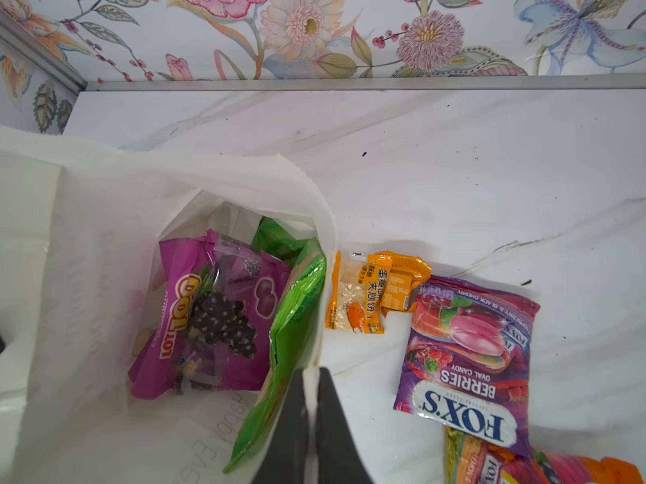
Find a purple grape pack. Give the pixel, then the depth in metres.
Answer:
[216, 309], 0.232 metres

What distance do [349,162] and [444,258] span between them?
0.18 metres

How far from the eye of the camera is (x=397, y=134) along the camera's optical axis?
1.347 feet

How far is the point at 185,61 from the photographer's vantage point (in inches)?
19.13

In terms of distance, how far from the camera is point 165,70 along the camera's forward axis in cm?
51.4

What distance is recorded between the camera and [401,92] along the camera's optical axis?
1.396 ft

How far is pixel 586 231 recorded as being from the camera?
0.34 metres

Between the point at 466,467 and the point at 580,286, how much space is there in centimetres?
22.9

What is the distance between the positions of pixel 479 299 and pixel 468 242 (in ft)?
0.25

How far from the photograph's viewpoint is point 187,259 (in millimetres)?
212

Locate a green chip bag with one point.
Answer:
[292, 327]

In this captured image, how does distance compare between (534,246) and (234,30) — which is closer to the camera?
(534,246)

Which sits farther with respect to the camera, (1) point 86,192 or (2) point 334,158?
(2) point 334,158

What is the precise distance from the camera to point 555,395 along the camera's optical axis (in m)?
0.32

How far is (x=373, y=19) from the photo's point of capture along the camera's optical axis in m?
0.38

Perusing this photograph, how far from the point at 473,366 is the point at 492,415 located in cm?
4.2

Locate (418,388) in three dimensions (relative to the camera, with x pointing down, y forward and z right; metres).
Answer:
(0.149, 0.310, 0.102)

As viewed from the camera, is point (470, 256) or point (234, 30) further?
point (234, 30)

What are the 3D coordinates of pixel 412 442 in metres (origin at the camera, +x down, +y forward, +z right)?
(0.213, 0.325, 0.100)
